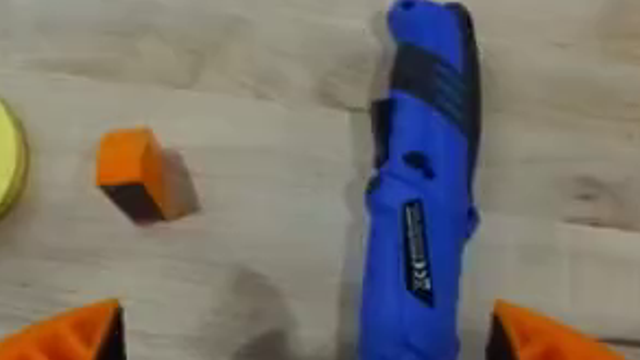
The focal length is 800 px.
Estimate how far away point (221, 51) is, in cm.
43.6
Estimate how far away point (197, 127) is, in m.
0.430
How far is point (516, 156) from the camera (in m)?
0.430
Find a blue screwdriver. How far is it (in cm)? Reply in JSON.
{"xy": [422, 217], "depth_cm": 38.0}
